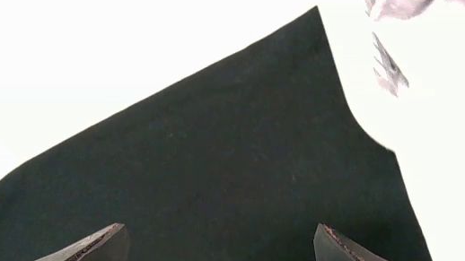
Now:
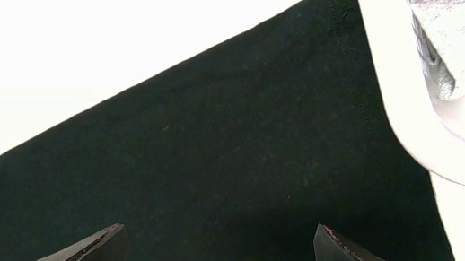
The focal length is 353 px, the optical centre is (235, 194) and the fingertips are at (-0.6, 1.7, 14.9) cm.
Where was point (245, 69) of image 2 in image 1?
[239, 82]
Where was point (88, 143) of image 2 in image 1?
[101, 151]
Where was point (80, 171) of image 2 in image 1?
[93, 176]
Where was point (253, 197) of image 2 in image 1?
[248, 194]
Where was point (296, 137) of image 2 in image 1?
[284, 139]
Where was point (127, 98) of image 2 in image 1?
[135, 111]
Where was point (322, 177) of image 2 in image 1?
[307, 172]
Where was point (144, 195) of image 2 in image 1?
[150, 196]
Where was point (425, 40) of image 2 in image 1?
[386, 53]
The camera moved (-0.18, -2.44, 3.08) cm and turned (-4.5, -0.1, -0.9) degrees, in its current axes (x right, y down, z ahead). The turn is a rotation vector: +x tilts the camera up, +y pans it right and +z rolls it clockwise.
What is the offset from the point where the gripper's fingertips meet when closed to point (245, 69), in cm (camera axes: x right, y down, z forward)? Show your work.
In image 1: (239, 82)
Lens distortion: small
Without the rotation = (239, 82) rotated by (4.5, 0.1, 0.9) degrees = (242, 51)
Disparity in y = 51 - 69 = -18 px
Pixels from centre = 51 - 194 = -143 px
Depth = (focal length · move down - pixels from centre · move ahead) / disparity = (353 · (-2.44) - (-143) · 3.08) / (-18) = (-861.32 - (-440.44)) / (-18) = -420.88 / (-18) = 23.4 cm
Right of the camera = (x - centre x) · depth / focal length = (245 - 235) · 23.4 / 353 = 0.7 cm
Down from the camera = (y - centre y) · depth / focal length = (69 - 194) · 23.4 / 353 = -8.3 cm
From the fingertips = (right, down, depth) - fingertips = (0.7, -8.3, 23.4) - (-0.6, 1.7, 14.9) = (1.3, -10.0, 8.5) cm
Between the fingers? no
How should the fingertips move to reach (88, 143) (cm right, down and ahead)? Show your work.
In image 1: (101, 151)
Lens distortion: small
Without the rotation = (101, 151) rotated by (4.5, 0.1, 0.9) degrees = (101, 120)
Disparity in y = 120 - 143 = -23 px
Pixels from centre = 120 - 194 = -74 px
Depth = (focal length · move down - pixels from centre · move ahead) / disparity = (353 · (-2.44) - (-74) · 3.08) / (-23) = (-861.32 - (-227.92)) / (-23) = -633.4 / (-23) = 27.5 cm
Right of the camera ≈ -11.6 cm
Down from the camera ≈ -4.0 cm
From the fingertips = (right, down, depth) - fingertips = (-11.6, -4.0, 27.5) - (-0.6, 1.7, 14.9) = (-11.0, -5.7, 12.6) cm
Between the fingers? no
